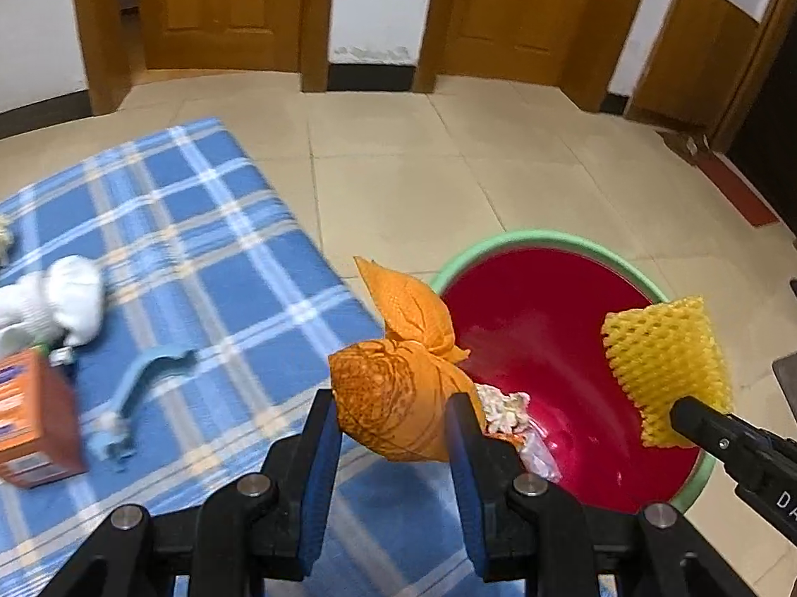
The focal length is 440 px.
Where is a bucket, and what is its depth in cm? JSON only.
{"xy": [545, 242], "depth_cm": 33.8}
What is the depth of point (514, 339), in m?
0.434
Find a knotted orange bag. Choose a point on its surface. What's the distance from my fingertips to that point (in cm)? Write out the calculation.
Where the fingertips would meet: pixel (398, 405), depth ~ 13.1 cm
Knotted orange bag: pixel (397, 390), depth ~ 11.7 cm
Ahead = object depth - fingertip depth = 11.7 - 13.1 = -1.4 cm
Right of the fingertips ~ 0.0 cm
Down from the fingertips ~ -0.8 cm
Straight-line distance = sqrt(ahead**2 + right**2 + down**2) = sqrt((-1.4)**2 + 0.0**2 + (-0.8)**2) = 1.6 cm
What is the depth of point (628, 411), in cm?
36.7
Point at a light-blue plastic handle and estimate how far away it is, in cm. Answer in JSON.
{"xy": [143, 383], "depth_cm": 18.6}
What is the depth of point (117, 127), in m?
1.300
